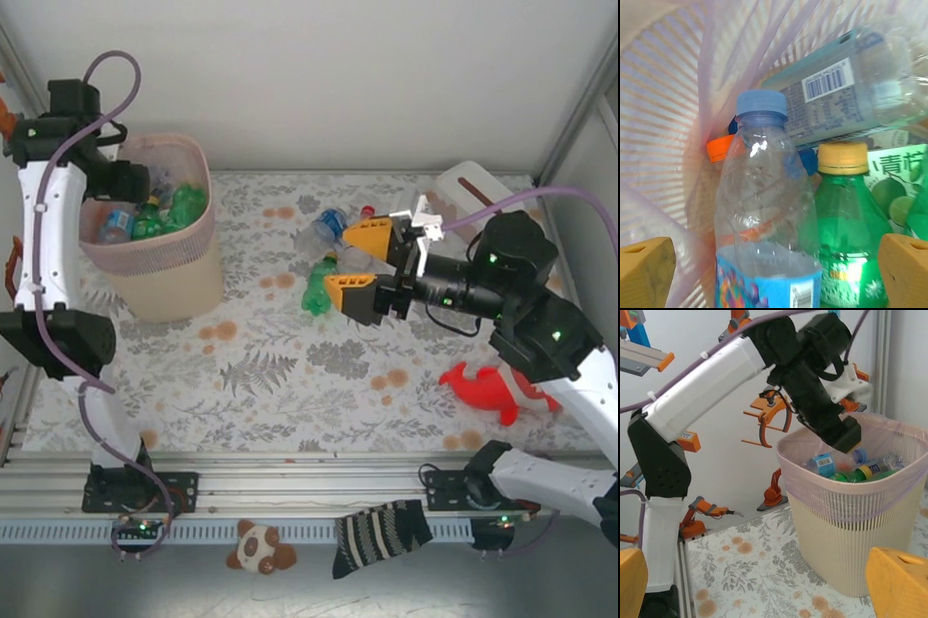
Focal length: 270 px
1. The thin pink liner at pixel column 856, row 498 closer than 20 cm to the fingertips?
no
